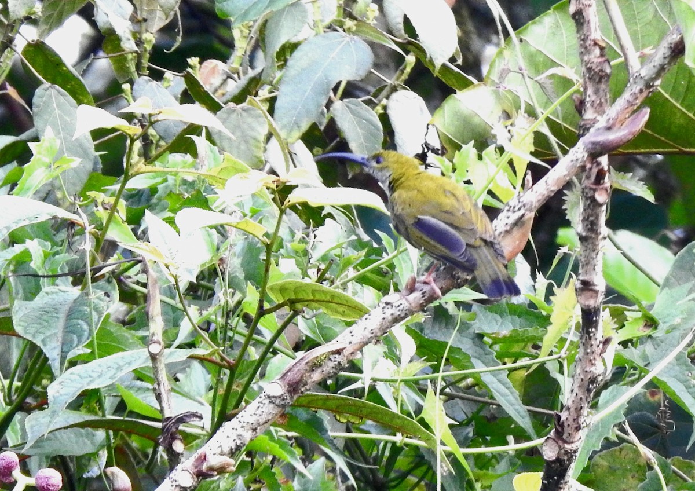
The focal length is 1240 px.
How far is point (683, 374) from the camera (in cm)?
58.4
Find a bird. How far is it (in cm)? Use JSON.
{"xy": [438, 219], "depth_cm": 84.0}
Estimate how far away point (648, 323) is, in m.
0.615
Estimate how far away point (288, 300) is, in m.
0.549
